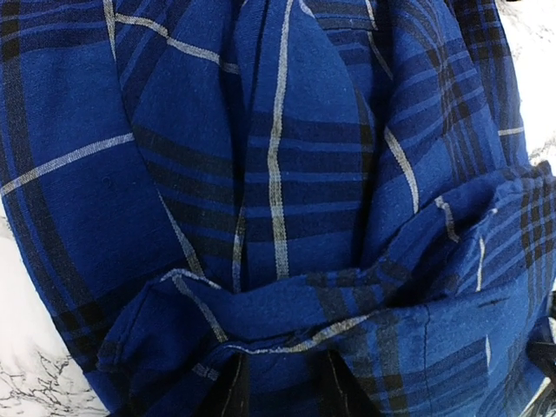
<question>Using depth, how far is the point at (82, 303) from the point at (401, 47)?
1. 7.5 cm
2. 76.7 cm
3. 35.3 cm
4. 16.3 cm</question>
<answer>4</answer>
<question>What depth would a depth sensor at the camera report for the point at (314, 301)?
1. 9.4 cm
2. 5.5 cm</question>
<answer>1</answer>
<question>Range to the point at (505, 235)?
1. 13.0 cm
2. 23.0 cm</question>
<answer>1</answer>
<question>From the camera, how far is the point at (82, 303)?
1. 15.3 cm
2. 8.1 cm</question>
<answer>2</answer>
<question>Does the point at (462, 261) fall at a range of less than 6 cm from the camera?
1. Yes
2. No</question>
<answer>2</answer>
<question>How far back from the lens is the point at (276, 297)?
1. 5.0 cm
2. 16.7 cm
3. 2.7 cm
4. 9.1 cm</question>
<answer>4</answer>
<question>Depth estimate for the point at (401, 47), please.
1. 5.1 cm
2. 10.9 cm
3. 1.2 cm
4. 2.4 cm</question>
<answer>2</answer>
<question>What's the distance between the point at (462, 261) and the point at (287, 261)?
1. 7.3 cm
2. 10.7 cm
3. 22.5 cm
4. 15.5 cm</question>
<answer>1</answer>
